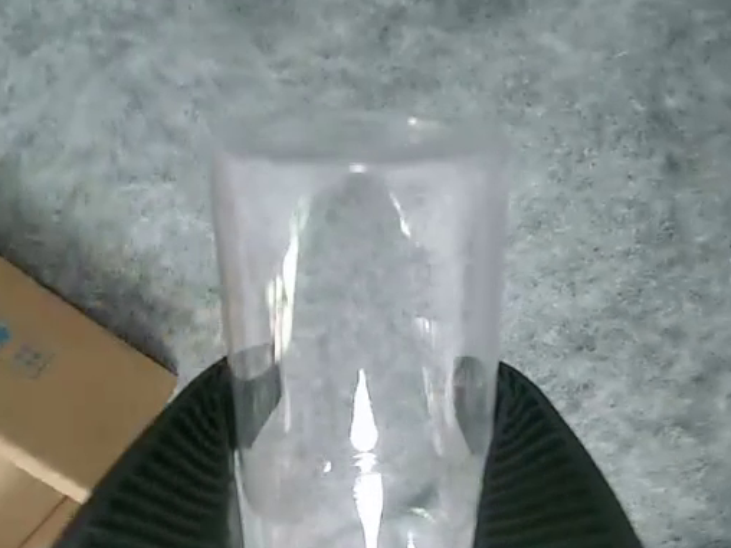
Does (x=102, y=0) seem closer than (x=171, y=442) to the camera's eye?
No

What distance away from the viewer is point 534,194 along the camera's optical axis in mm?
186

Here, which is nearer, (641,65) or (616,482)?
(641,65)

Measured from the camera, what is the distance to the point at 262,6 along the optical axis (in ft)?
0.553

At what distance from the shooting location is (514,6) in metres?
0.166

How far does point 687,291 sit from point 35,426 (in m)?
0.189

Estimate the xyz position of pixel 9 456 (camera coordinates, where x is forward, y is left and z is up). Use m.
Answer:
(0.165, 0.087, -0.045)

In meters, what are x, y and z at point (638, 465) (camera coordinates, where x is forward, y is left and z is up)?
(0.222, -0.095, -0.066)

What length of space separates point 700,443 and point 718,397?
1.9 cm

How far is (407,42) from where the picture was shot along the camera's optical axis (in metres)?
0.171

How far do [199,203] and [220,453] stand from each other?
0.101 meters

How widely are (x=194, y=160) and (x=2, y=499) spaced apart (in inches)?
5.67

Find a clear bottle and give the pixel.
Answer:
(356, 250)

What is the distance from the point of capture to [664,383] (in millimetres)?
209

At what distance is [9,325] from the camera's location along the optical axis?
0.615 feet

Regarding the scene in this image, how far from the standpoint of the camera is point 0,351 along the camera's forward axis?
18.0 centimetres

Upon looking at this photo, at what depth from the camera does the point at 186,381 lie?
0.701ft
